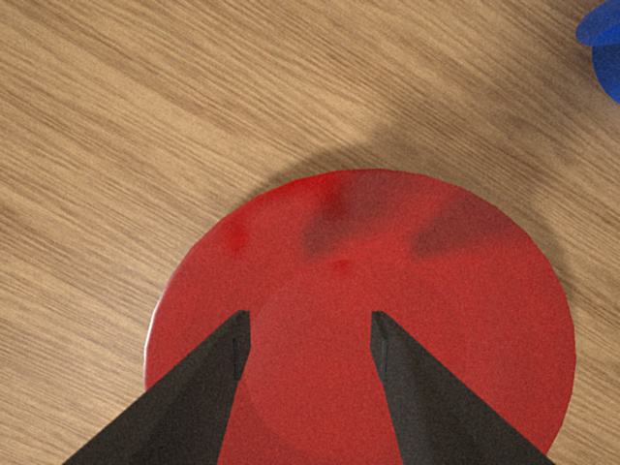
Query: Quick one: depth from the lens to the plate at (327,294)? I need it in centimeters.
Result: Depth: 18.4 centimeters.
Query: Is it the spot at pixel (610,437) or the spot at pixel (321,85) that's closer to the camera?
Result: The spot at pixel (321,85), I think.
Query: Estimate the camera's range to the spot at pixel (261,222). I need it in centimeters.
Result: 16.0 centimeters, roughly.
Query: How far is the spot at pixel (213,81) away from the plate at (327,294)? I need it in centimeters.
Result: approx 13.1 centimeters
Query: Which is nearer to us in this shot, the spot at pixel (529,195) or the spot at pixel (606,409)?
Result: The spot at pixel (529,195), by the look of it.
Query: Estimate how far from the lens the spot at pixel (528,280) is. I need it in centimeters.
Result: Its depth is about 16.8 centimeters.
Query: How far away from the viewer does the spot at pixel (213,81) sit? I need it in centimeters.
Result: Roughly 16.5 centimeters from the viewpoint.
